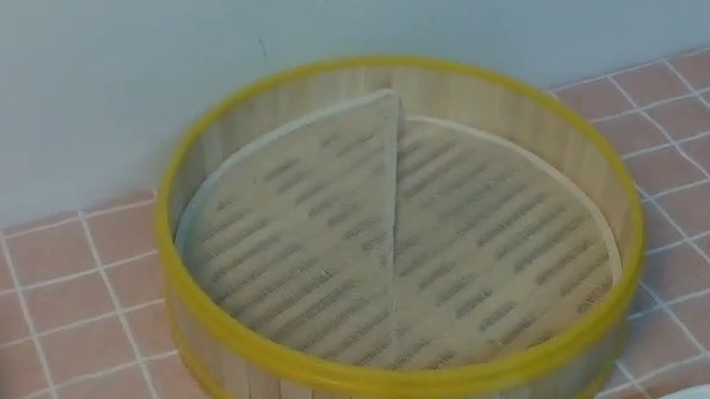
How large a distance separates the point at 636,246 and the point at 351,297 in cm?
15.1

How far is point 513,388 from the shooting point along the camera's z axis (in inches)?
19.78

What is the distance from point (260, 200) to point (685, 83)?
0.34m

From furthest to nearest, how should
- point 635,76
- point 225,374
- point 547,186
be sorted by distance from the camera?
point 635,76 > point 547,186 > point 225,374

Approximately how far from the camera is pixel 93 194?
2.195 ft

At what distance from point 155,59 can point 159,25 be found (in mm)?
22

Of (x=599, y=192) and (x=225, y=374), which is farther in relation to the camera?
(x=599, y=192)

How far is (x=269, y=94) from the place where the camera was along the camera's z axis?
65.8cm

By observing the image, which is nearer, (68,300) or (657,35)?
(68,300)

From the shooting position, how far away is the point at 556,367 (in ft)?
1.66

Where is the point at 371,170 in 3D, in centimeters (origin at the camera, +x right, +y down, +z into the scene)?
(1.0, -1.7, 65.2)

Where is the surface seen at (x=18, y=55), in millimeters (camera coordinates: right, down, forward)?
(-182, -78, 587)

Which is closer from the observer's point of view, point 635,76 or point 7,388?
point 7,388

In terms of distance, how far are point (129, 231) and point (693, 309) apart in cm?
33.5

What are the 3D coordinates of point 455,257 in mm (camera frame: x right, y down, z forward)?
(57, 32, 608)

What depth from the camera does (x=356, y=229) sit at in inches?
24.40

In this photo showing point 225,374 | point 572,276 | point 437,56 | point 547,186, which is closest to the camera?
point 225,374

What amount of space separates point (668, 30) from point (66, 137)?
43.8 centimetres

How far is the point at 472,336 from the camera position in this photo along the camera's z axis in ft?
1.85

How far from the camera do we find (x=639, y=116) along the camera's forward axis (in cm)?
75.6

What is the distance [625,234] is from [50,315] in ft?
1.05

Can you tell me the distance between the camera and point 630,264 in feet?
1.80

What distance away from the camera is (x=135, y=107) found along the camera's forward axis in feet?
2.10
